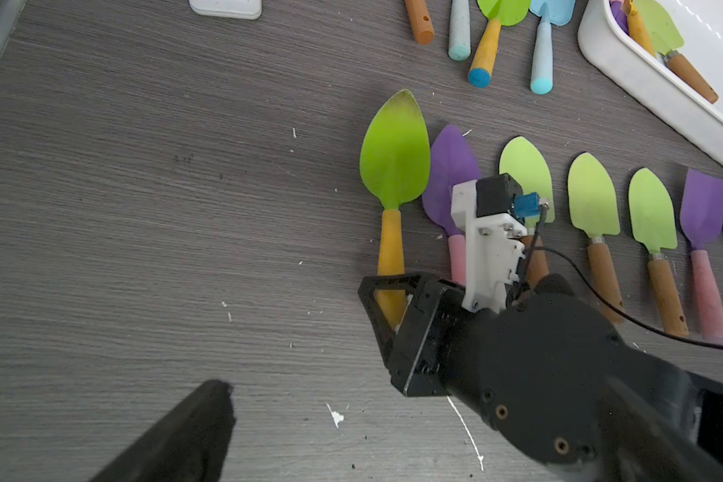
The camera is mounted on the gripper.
Query: In order to align with the purple shovel seen at (450, 171), should the arm translate left or right?
Result: right
